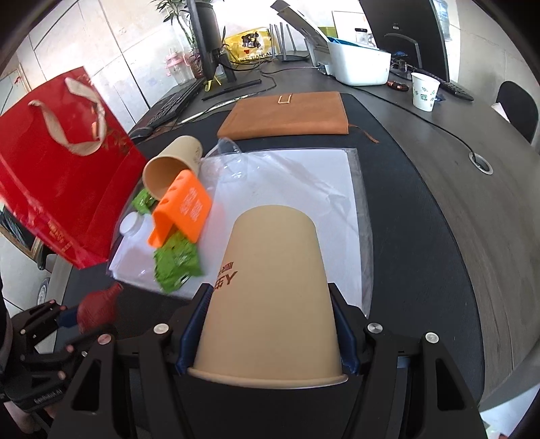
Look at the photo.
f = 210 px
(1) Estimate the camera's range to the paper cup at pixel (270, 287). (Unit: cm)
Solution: Maybe 7.7 cm.
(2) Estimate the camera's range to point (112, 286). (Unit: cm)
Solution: Maybe 13.6 cm.
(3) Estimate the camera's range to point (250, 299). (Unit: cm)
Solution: Maybe 7.4 cm.
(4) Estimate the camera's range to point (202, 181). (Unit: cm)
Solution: Maybe 27.2 cm.
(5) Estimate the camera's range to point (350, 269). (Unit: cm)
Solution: Maybe 16.7 cm.
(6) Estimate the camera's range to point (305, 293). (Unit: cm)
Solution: Maybe 7.8 cm.
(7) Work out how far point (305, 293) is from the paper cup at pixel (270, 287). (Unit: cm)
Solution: Best guess: 1.4 cm.
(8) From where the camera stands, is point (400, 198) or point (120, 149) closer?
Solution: Point (400, 198) is closer to the camera.
